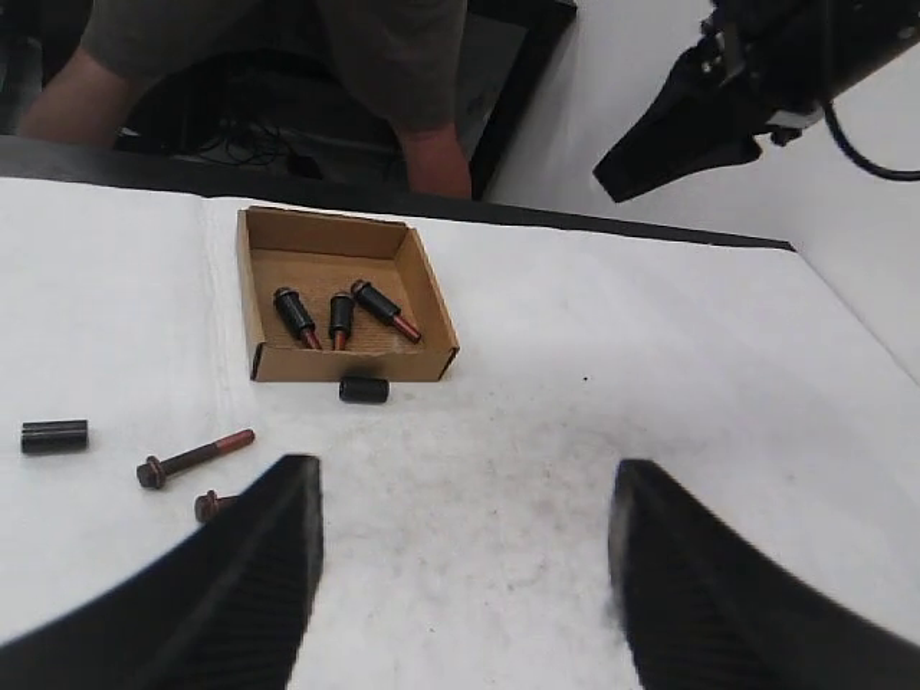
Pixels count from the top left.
Query: To bring the brown cardboard box located at (308, 252) to the bolt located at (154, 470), is the motion to the right or to the left in the image?
Result: left
Query: If a person carried the bolt to the brown cardboard box located at (308, 252), would they be moving it farther from the camera or closer to the camera?
Result: farther
Query: Can you confirm whether the brown cardboard box located at (308, 252) is narrower than 300 mm? True or false?
Result: True
Query: Toward the brown cardboard box located at (308, 252), does the bolt need to move up or down in the image?
Result: up
